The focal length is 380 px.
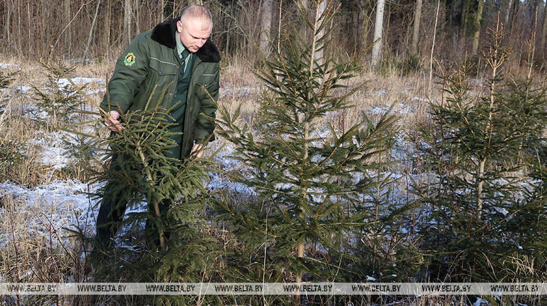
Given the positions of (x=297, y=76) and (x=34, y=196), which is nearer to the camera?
(x=297, y=76)

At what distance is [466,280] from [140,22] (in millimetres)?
12361

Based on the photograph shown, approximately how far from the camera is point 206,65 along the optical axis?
3088mm

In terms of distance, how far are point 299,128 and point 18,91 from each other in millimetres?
6997

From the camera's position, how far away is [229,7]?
19.8 m

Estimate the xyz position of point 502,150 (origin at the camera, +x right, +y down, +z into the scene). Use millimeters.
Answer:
(1790, -22, 2992)

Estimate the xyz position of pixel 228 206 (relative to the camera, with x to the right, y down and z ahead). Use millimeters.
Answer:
(-295, 349, 2508)

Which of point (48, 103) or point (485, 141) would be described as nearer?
point (485, 141)

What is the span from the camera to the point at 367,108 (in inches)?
292

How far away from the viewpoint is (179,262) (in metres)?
2.13

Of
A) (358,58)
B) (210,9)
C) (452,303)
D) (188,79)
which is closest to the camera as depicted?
(358,58)

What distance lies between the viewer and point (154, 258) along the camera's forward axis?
7.33ft

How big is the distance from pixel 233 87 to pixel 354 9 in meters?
15.8

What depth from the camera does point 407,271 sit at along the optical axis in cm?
288

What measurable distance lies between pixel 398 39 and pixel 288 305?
18876 millimetres

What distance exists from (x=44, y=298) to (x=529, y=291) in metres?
3.25

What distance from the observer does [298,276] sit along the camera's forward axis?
2.55 m

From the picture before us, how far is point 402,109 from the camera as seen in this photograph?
7023 mm

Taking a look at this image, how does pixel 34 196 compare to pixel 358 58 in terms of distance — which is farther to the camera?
pixel 34 196

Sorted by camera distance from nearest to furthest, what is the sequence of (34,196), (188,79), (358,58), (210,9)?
(358,58), (188,79), (34,196), (210,9)

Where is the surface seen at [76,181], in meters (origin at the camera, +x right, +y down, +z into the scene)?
(-2.35, 0.33, 4.55)

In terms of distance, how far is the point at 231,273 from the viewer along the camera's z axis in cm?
255

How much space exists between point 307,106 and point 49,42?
965 cm
